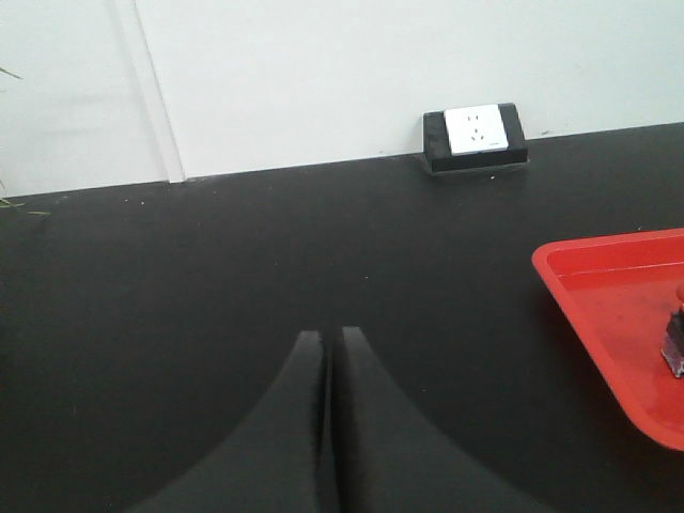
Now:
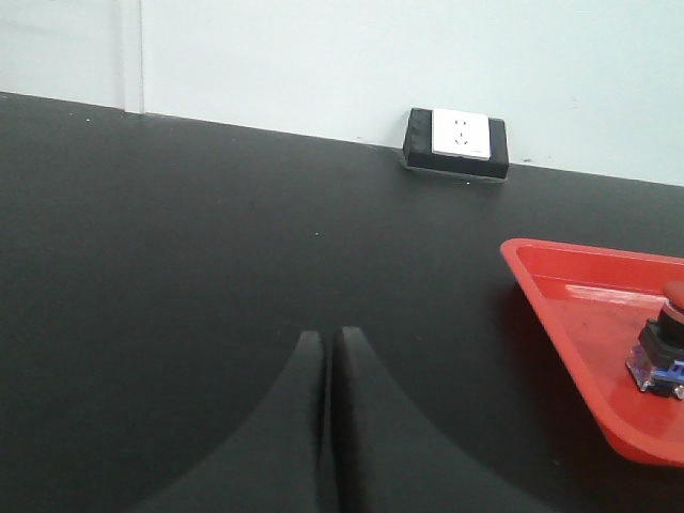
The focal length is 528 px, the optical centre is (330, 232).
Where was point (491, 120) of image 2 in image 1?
[501, 107]
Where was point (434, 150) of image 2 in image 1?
[454, 152]
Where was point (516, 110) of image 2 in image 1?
[524, 89]
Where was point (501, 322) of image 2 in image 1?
[545, 333]
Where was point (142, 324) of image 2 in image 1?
[250, 409]
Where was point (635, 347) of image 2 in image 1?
[665, 338]
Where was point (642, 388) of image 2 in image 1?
[677, 375]
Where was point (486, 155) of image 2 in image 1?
[504, 145]
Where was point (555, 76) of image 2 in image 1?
[554, 50]
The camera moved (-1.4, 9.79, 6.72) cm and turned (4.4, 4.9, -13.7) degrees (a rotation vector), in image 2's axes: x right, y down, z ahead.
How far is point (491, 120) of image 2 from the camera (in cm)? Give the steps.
Same point in image 1: (501, 107)
Lens distortion: small
Without the rotation = (501, 107) rotated by (-4.4, -4.9, 13.7) degrees = (470, 188)
Shift in y = 188 - 120 = 68 px
Pixels from centre = 188 - 232 = -44 px
Depth = (focal length * move down - pixels from centre * move ahead) / shift = (528 * 9.79 - (-44) * 6.72) / 68 = (5169.12 - (-295.68)) / 68 = 5464.8 / 68 = 80.4 cm
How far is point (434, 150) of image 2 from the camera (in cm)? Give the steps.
Same point in image 1: (454, 152)
Lens distortion: small
Without the rotation = (454, 152) rotated by (-4.4, -4.9, 13.7) degrees = (417, 219)
Shift in y = 219 - 150 = 69 px
Pixels from centre = 219 - 232 = -13 px
Depth = (focal length * move down - pixels from centre * move ahead) / shift = (528 * 9.79 - (-13) * 6.72) / 69 = (5169.12 - (-87.36)) / 69 = 5256.48 / 69 = 76.2 cm
